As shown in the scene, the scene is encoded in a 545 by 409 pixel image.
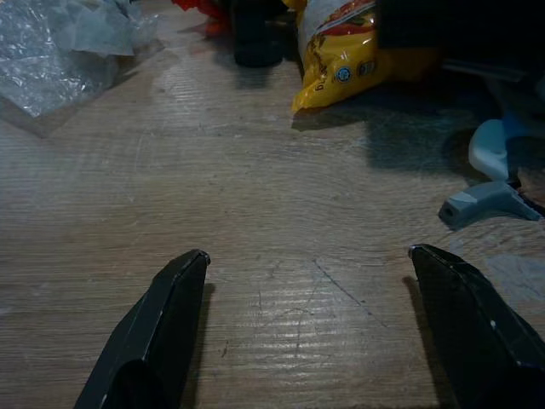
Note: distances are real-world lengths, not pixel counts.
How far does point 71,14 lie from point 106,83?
0.132 ft

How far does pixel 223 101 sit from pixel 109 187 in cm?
7.7

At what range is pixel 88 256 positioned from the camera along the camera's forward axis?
0.420 ft

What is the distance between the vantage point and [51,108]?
18.7 cm

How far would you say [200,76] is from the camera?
21.3 cm

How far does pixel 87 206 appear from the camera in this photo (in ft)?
0.474

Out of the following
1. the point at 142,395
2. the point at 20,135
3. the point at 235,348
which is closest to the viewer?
the point at 142,395

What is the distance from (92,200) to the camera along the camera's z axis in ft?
0.482

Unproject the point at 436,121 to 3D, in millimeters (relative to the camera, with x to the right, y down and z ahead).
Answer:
(78, -43, 169)

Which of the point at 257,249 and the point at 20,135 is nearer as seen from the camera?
the point at 257,249

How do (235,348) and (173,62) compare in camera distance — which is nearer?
(235,348)

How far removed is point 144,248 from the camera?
0.131m

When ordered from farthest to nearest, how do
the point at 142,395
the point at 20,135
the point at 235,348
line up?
the point at 20,135 > the point at 235,348 > the point at 142,395

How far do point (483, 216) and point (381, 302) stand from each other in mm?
56

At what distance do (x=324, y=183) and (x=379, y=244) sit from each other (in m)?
0.035

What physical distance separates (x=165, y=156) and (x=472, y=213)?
0.133 m

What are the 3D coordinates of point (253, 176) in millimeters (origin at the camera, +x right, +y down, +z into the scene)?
(-10, -14, 152)

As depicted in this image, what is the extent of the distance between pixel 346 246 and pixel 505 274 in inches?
2.13

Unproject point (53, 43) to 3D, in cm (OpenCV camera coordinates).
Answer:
(-12.5, -9.3, 19.2)

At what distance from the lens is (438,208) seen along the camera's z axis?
138 millimetres

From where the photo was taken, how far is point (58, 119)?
184 millimetres

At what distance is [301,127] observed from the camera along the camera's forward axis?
17.2cm

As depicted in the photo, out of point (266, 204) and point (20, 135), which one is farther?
point (20, 135)
